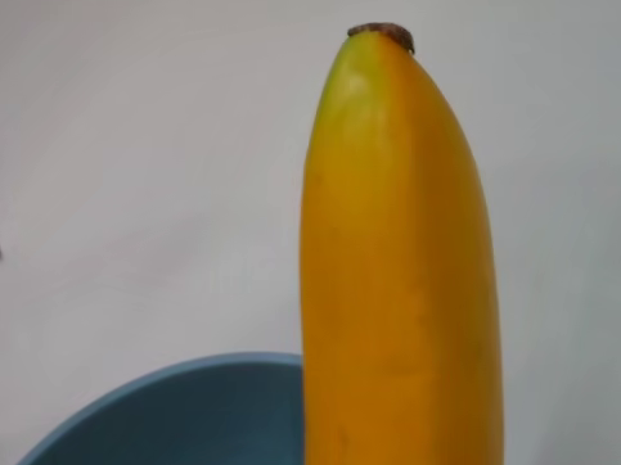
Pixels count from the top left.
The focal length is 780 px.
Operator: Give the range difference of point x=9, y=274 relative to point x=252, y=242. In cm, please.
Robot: About 6.8 cm.
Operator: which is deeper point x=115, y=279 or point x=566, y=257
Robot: I'd go with point x=115, y=279.
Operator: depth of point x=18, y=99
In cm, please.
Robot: About 55.6 cm from the camera.
